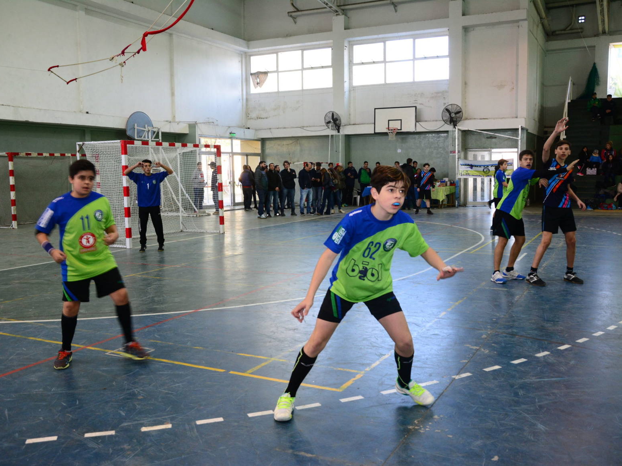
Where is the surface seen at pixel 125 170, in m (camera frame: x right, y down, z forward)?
(-3.97, -1.33, 11.94)

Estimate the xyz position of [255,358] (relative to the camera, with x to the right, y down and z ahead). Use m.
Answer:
(-0.48, 1.09, 4.81)

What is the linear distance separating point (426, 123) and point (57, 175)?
15914mm

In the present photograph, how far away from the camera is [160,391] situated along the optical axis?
4.13 meters

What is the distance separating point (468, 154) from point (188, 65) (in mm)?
13457

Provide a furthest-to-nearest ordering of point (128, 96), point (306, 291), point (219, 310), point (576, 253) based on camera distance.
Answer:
point (128, 96), point (576, 253), point (306, 291), point (219, 310)

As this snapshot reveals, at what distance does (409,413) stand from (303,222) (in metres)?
14.4

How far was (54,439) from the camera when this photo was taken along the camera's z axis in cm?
339

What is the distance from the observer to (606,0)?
24056 mm

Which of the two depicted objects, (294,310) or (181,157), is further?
(181,157)

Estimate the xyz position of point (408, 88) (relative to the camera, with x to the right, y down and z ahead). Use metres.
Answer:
(4.60, -6.81, 26.19)

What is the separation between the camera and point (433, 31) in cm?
2520

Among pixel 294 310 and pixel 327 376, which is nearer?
pixel 294 310

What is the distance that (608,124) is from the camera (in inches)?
1005

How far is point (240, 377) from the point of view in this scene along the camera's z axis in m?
4.37

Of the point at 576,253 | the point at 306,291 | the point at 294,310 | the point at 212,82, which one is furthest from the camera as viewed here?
the point at 212,82

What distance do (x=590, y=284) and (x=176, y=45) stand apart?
69.4ft

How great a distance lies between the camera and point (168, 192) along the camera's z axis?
58.2 ft

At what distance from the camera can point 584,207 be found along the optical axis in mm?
8197

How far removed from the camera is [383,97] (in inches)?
1054

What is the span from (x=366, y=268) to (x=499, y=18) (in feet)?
76.9

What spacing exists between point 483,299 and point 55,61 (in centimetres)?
1776

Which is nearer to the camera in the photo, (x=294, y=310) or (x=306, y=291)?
(x=294, y=310)
